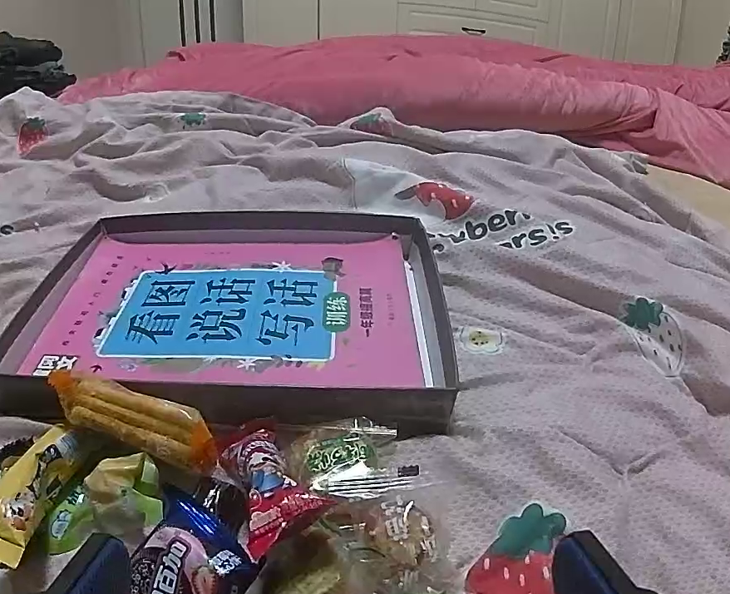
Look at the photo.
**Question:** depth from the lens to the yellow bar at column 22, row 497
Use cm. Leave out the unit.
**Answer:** 18.4

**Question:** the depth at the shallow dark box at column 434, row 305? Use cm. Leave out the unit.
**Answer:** 36.6

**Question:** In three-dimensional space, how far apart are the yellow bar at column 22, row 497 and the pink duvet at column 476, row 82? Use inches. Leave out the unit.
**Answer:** 34.4

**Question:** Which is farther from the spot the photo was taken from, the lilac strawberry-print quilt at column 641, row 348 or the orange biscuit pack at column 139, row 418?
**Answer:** lilac strawberry-print quilt

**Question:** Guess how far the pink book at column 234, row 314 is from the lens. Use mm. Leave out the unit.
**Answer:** 364

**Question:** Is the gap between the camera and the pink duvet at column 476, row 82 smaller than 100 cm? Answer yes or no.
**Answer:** Yes.

